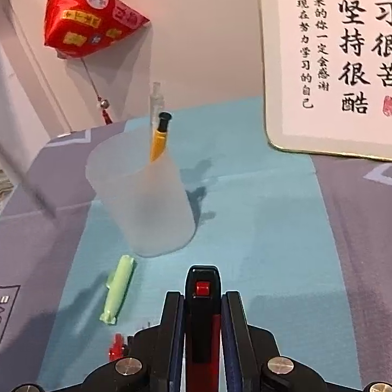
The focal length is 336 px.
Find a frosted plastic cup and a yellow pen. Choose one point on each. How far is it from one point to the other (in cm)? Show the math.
Frosted plastic cup: pixel (142, 197), depth ≈ 25.4 cm
Yellow pen: pixel (159, 138), depth ≈ 23.4 cm
Difference in the image plane ≈ 4.4 cm
Depth difference = 25.4 - 23.4 = 2.0 cm
Distance = √(difference in the image plane² + depth difference²) = √(4.4² + 2.0²) = 4.8 cm
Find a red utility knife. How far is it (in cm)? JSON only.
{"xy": [202, 365], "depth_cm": 11.0}
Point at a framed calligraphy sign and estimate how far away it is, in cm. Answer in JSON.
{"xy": [349, 49], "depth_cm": 28.4}
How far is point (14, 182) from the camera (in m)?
0.872
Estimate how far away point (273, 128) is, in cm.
35.5
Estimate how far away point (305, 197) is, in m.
0.306
